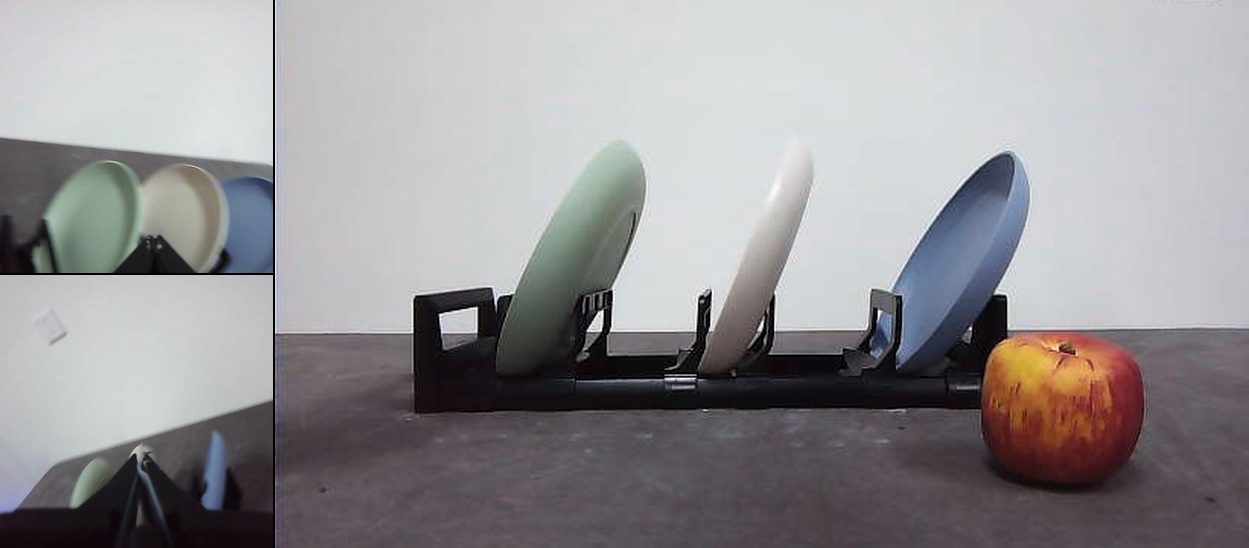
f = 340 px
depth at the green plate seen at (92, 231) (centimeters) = 46.4
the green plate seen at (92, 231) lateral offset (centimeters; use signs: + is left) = +8.4
